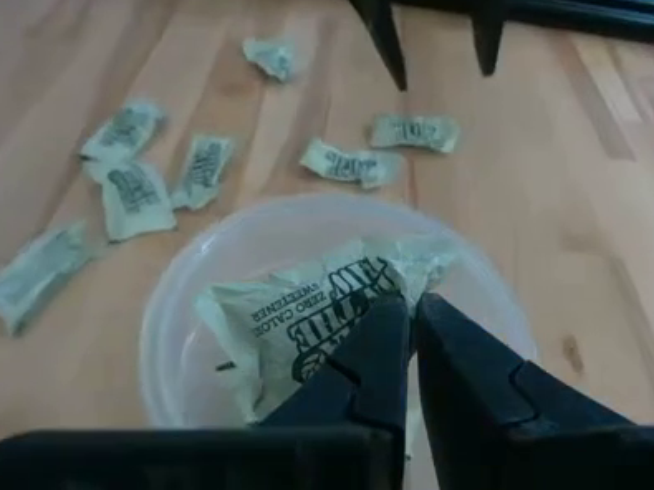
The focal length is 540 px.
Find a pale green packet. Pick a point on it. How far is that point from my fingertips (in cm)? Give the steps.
Where the fingertips would meet: at (423, 323), depth ≈ 10.9 cm
Pale green packet: at (22, 285), depth ≈ 22.6 cm
Forward = object depth - fingertip depth = 22.6 - 10.9 = 11.7 cm
Right of the fingertips ≈ -15.7 cm
Down from the fingertips ≈ 0.5 cm
Total distance = √(forward² + right² + down²) = √(11.7² + (-15.7)² + 0.5²) = 19.6 cm
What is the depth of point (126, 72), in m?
0.36
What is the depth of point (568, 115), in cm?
41.0
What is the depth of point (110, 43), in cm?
38.5
